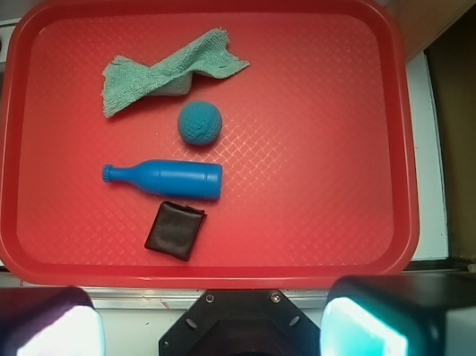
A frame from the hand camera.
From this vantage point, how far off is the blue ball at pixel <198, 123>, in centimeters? 25.9
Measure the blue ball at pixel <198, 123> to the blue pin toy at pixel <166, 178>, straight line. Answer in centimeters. 5.6
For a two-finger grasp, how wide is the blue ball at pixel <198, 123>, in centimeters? 3.9
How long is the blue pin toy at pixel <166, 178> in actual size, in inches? 4.3
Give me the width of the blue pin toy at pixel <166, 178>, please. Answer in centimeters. 3.1
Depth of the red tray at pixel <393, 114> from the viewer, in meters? 0.284
